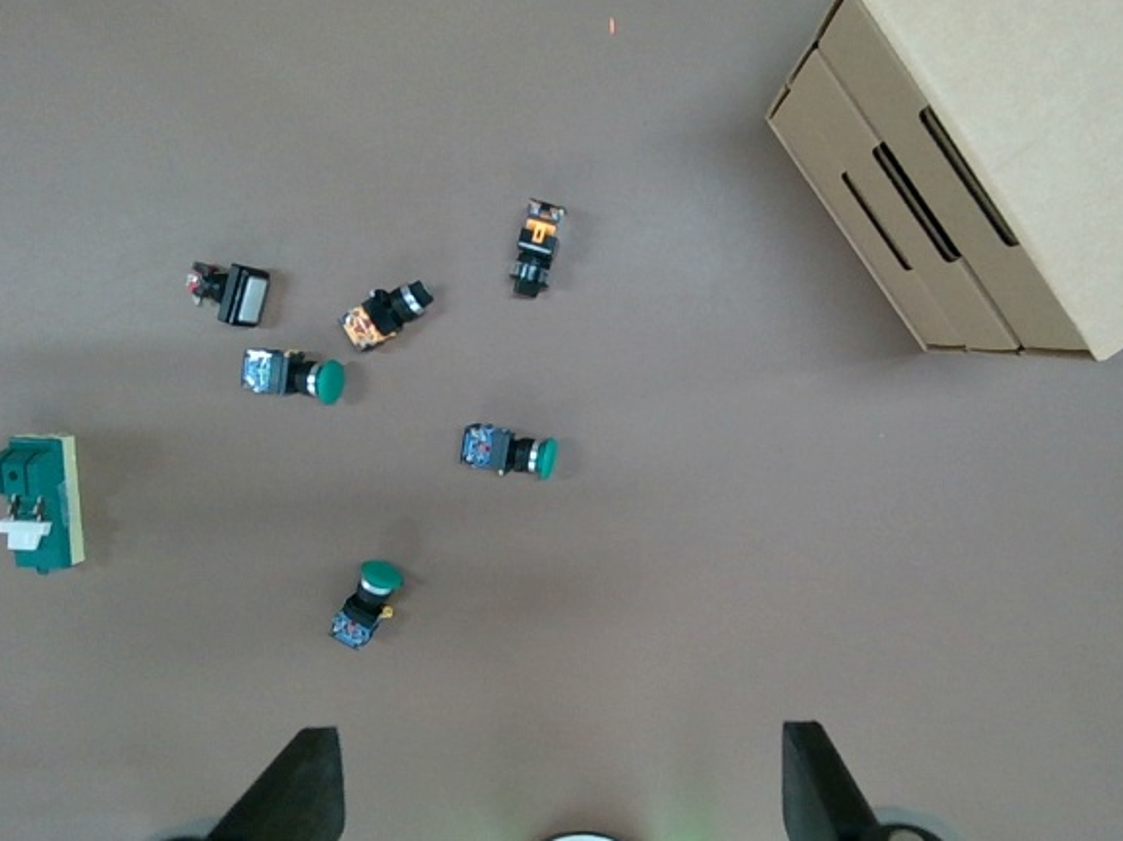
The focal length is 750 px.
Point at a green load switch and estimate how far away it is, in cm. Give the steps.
Position in the image: (35, 469)
Opposite edges: (31, 435), (42, 574)
Span in the image = √((42 - 31)² + (574 - 435)²) = 139 px
Actual span ≈ 12.6 cm
Depth = focal length × actual span / span in the image = 750 × 12.6 / 139 = 68.0 cm
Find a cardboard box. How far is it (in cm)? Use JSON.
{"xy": [1017, 158], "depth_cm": 38.6}
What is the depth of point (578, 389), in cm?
66.5
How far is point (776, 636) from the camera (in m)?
0.699
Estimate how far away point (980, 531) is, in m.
0.676
